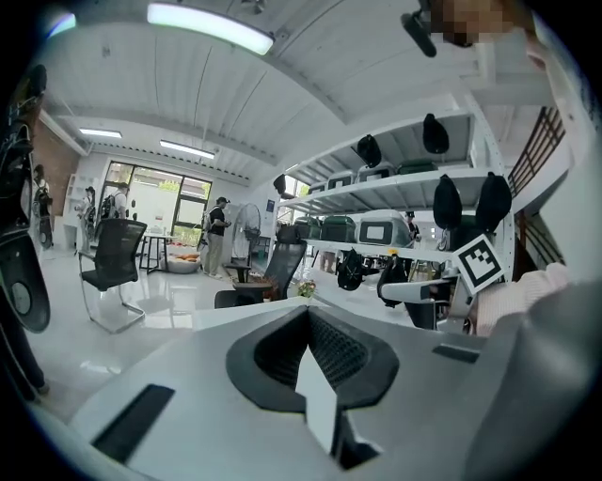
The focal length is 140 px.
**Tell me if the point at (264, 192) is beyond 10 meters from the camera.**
Nope.

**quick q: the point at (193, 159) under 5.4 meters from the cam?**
Yep.

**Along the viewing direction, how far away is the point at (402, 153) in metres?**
0.96 meters.

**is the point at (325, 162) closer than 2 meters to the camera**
Yep.

